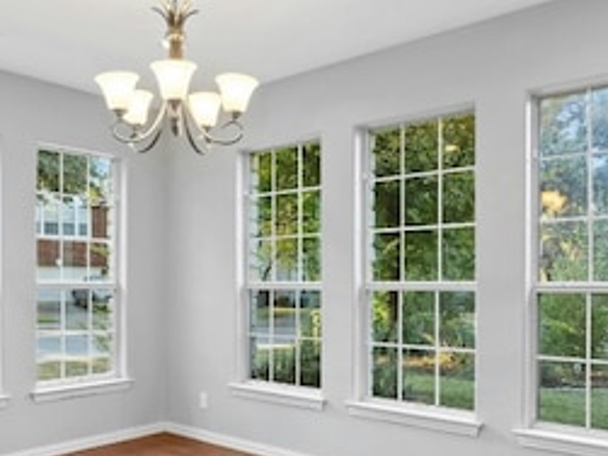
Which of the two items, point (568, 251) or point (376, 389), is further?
point (376, 389)

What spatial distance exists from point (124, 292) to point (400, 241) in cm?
228

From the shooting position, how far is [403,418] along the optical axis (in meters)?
4.30

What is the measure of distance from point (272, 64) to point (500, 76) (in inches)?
59.8

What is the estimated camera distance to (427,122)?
4.51m

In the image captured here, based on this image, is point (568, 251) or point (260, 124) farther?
point (260, 124)

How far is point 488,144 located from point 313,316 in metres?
1.68

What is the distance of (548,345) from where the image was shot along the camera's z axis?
12.8ft

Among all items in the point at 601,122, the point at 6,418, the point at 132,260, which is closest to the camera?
the point at 601,122

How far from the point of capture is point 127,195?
18.1ft

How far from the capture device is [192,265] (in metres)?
5.57

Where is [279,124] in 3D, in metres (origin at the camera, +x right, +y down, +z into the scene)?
(-0.20, -0.73, 5.13)

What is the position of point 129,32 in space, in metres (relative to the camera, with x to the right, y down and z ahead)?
(-1.04, -1.14, 4.11)

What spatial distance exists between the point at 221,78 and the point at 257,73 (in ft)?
7.34

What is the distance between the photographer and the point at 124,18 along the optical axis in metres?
3.89

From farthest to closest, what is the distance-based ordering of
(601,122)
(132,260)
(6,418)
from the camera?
(132,260), (6,418), (601,122)

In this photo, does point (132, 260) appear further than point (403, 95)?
Yes

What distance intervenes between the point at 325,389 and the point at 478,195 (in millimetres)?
1649

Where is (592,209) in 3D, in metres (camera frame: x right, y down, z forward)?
(1.48, -0.08, 3.83)

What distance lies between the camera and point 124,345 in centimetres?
542

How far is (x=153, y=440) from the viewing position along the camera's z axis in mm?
5367

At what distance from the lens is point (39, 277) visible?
16.0ft

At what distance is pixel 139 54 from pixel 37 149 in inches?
44.0
